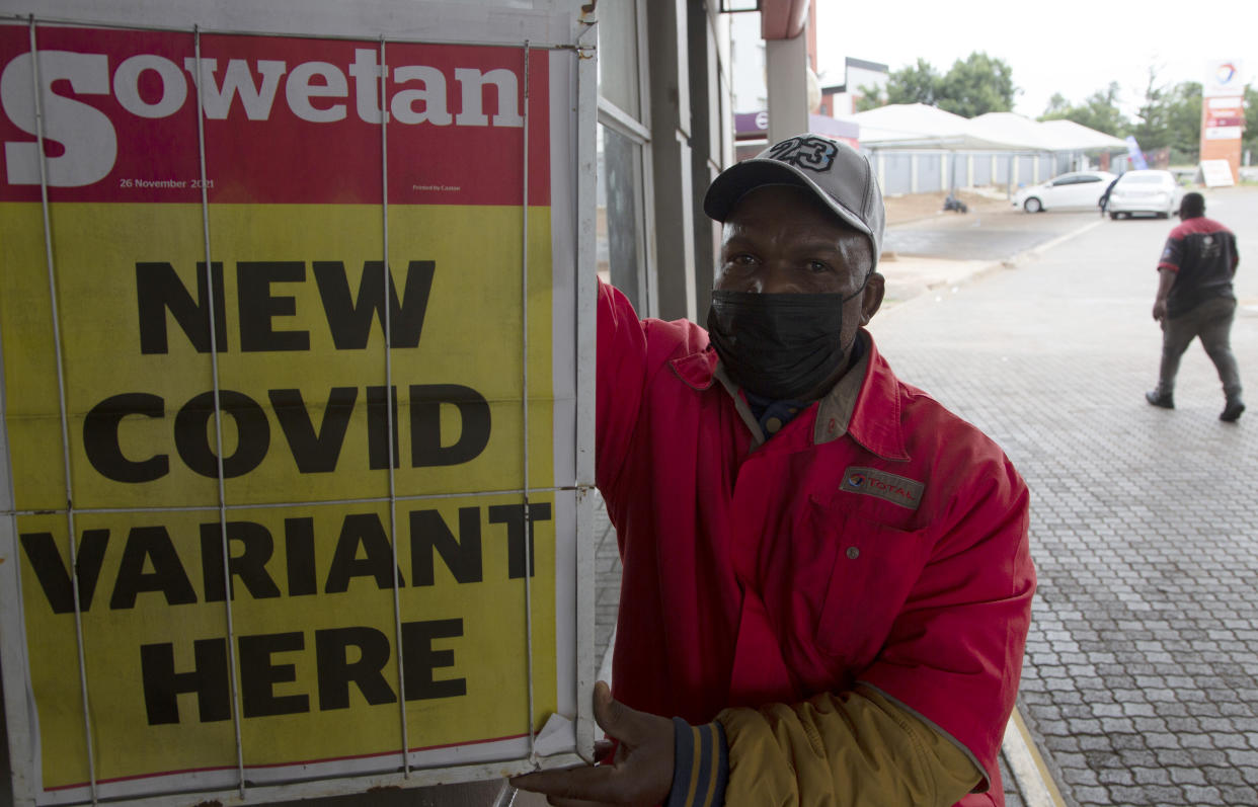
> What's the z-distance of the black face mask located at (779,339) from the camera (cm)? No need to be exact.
Looks like 164 cm.
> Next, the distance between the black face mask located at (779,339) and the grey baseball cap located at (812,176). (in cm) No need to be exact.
Approximately 20 cm.
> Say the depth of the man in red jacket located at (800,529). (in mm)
Looks like 1531 mm.
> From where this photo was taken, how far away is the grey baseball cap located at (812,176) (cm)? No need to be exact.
The grey baseball cap located at (812,176) sits about 159 cm away.
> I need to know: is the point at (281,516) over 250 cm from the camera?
nope
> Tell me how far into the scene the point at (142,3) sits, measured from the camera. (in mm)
About 1124 mm from the camera.
